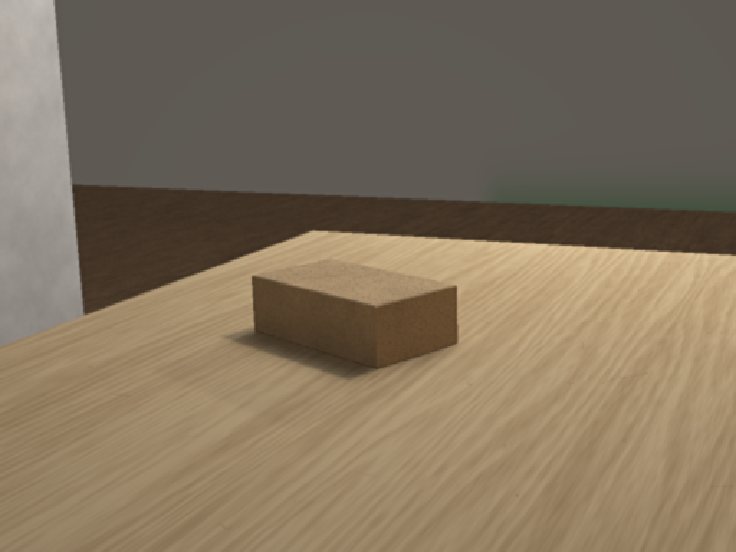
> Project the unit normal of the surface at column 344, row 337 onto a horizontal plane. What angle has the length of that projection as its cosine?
Approximately 0 deg
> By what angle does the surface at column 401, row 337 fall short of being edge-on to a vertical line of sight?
Approximately 0 deg
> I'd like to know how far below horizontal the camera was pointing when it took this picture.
Approximately 13 deg
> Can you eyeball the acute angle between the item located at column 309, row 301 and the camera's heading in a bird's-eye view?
Approximately 42 deg
